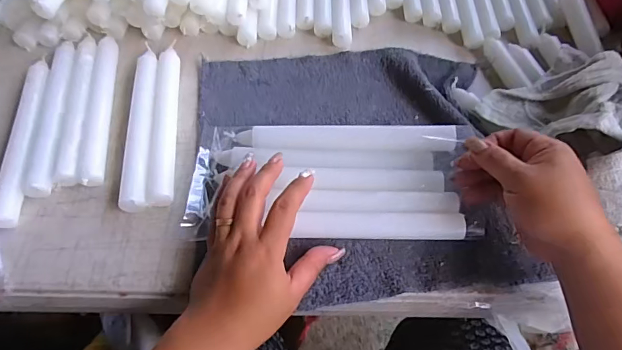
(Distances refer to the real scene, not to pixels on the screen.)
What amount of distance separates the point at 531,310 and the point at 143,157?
36.3cm

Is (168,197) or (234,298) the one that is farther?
(168,197)

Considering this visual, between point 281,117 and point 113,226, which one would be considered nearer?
point 113,226

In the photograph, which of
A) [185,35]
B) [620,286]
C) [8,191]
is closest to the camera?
[620,286]

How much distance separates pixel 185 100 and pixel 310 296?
245mm

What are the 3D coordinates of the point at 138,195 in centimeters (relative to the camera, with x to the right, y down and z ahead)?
(-14.8, 1.8, 37.4)

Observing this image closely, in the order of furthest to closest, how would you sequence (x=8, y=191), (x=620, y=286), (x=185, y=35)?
1. (x=185, y=35)
2. (x=8, y=191)
3. (x=620, y=286)

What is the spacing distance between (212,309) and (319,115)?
0.744ft

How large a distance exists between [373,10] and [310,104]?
6.85 inches

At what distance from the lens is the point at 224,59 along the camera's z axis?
49.7cm

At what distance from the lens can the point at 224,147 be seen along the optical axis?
1.347 ft

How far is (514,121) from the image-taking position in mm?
419

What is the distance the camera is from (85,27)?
51.1 centimetres

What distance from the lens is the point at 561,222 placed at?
0.292 metres

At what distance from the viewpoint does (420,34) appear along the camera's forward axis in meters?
0.533

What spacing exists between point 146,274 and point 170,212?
57mm

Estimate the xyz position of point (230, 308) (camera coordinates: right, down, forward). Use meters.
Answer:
(-0.055, 0.092, 0.301)

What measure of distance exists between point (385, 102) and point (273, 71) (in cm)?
12.8

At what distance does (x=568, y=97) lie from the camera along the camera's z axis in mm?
416

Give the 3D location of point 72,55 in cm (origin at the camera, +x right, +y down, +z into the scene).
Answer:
(-26.1, -13.1, 47.7)

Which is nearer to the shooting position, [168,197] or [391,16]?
[168,197]

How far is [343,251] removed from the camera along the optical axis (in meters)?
0.358

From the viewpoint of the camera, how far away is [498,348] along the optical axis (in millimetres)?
483
